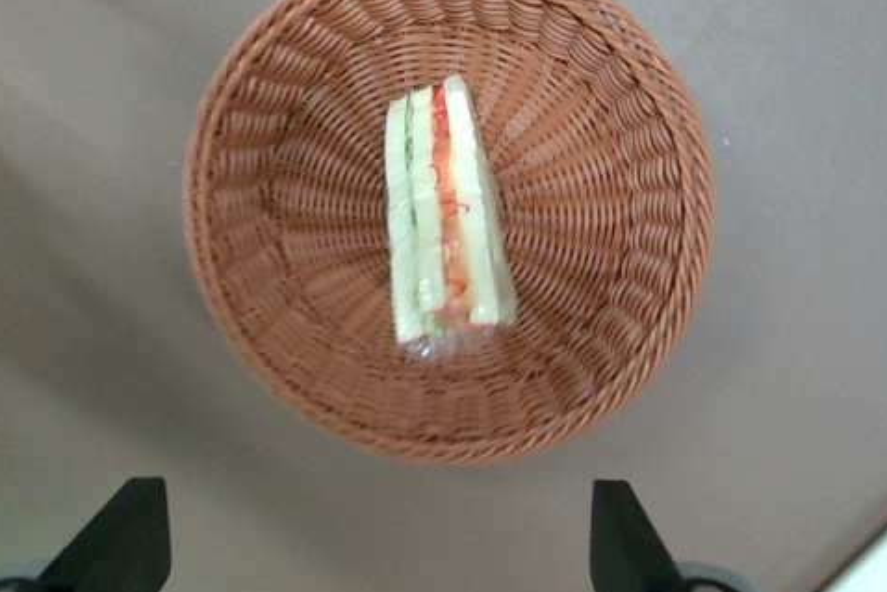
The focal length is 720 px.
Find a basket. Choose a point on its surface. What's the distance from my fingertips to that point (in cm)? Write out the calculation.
Where the fingertips would meet: pixel (385, 489), depth: about 16.3 cm
Basket: pixel (620, 305), depth: about 42.8 cm
Forward = object depth - fingertip depth = 42.8 - 16.3 = 26.5 cm
Right of the fingertips: about 12.0 cm
Down from the fingertips: about -2.5 cm
Straight-line distance = sqrt(forward^2 + right^2 + down^2) = sqrt(26.5^2 + 12.0^2 + (-2.5)^2) = 29.2 cm
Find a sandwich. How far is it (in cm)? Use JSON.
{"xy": [442, 214], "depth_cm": 35.7}
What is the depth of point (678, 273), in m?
0.383
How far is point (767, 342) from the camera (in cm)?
44.8
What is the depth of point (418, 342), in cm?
33.8
